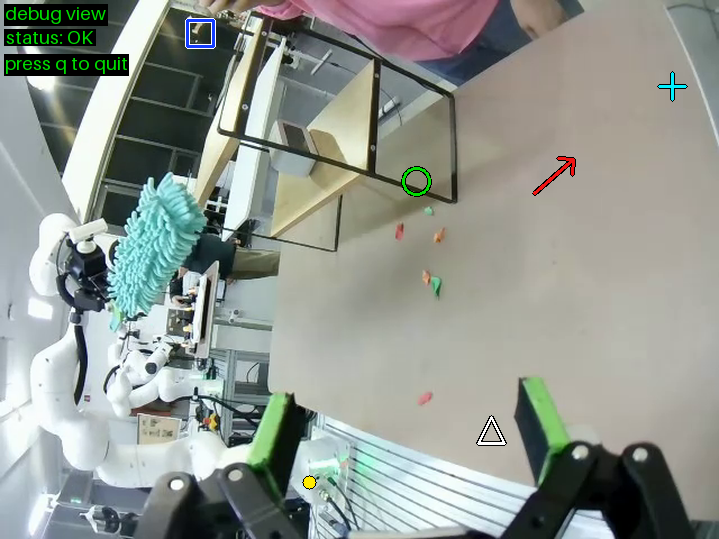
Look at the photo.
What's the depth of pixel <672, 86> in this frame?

That's 291 millimeters.

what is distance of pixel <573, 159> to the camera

Pixel <573, 159> sits about 419 millimeters away.

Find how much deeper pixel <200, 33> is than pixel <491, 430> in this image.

by 3386 millimeters

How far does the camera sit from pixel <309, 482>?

That's 982 millimeters.

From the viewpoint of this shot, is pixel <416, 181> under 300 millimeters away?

no

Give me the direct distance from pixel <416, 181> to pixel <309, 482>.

792 millimeters

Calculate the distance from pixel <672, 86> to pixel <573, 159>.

Looks like 158 millimeters.

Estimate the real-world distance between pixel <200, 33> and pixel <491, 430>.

Roughly 4919 millimeters.

